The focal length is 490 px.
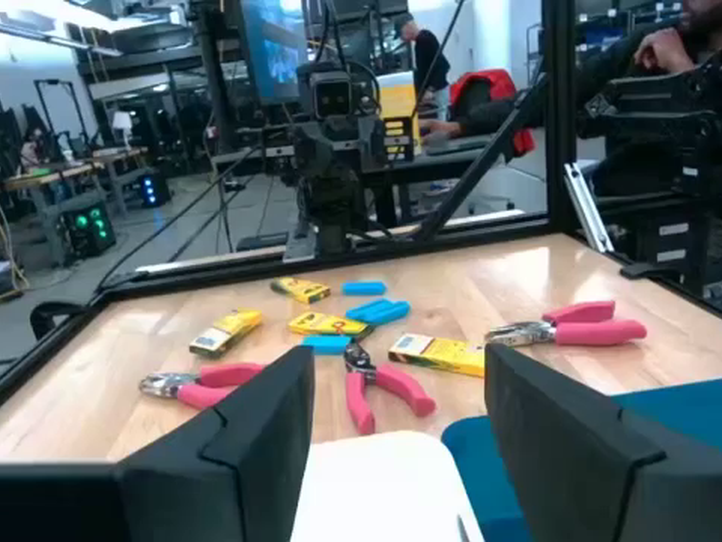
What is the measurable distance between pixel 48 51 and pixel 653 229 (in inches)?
214.59

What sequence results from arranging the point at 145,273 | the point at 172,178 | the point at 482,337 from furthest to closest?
the point at 172,178 → the point at 145,273 → the point at 482,337

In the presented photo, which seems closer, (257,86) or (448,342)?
(448,342)

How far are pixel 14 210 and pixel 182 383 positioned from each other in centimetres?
484.4

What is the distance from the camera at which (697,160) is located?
2.471ft

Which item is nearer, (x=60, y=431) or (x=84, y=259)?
(x=60, y=431)

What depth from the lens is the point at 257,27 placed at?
127.0 cm

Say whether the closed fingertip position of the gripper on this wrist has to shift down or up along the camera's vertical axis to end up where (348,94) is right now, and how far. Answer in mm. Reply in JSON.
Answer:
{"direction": "up", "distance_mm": 231}

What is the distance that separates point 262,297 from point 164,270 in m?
0.238

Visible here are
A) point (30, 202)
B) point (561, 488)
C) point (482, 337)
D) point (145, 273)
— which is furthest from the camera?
point (30, 202)

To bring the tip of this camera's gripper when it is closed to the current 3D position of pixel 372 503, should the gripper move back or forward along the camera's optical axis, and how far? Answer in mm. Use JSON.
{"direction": "forward", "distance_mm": 145}

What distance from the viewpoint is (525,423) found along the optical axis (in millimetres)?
85

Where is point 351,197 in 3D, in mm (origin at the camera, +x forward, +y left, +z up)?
(746, 15, 111)

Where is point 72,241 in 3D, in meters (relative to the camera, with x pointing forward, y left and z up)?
(4.427, 2.669, 0.271)

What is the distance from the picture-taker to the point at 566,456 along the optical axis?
7.3 cm

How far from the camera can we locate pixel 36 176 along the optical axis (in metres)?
3.992

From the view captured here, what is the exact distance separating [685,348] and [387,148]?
1.232 ft

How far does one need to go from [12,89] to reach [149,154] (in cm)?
126.1

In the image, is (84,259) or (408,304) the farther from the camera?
(84,259)

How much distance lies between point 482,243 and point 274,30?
0.933 metres

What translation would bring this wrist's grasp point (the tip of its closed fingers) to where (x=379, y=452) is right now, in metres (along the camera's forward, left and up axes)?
(0.136, -0.002, -0.072)

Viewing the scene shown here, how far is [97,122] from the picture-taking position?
476.3cm

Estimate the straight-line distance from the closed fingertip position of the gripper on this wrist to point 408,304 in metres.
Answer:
0.458

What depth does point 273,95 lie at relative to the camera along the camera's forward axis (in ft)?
4.356

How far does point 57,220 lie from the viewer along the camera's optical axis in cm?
431.9

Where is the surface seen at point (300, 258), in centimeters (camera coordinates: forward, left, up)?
(76.0, 9.5, 2.0)

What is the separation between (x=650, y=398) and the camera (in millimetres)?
274
